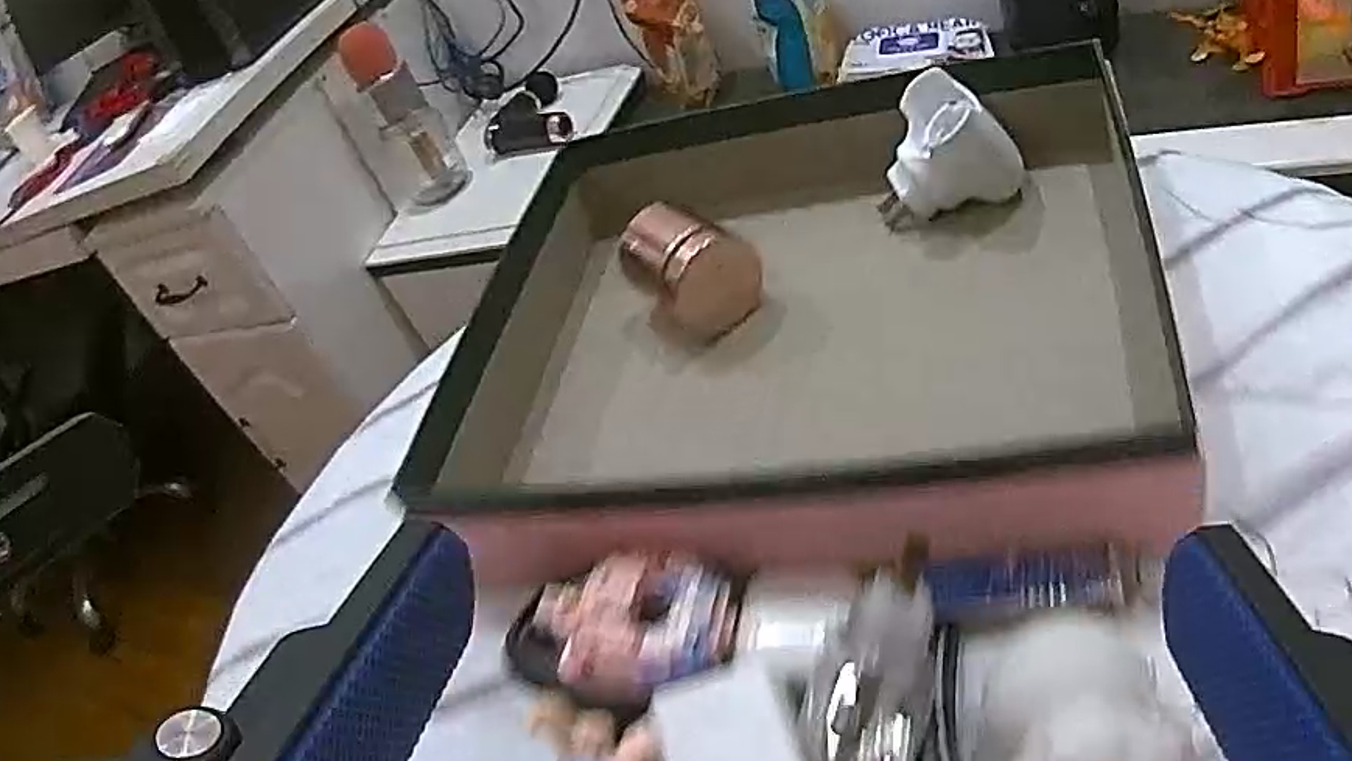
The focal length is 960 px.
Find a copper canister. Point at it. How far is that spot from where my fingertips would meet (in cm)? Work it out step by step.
Where the fingertips would meet: at (820, 545), depth ≈ 12.9 cm
Copper canister: at (704, 276), depth ≈ 41.2 cm
Ahead = object depth - fingertip depth = 41.2 - 12.9 = 28.3 cm
Right of the fingertips ≈ -4.8 cm
Down from the fingertips ≈ -3.8 cm
Distance = √(ahead² + right² + down²) = √(28.3² + (-4.8)² + (-3.8)²) = 29.0 cm
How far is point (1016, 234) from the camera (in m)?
0.424
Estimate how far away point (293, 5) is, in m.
1.122
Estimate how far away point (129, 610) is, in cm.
142.8
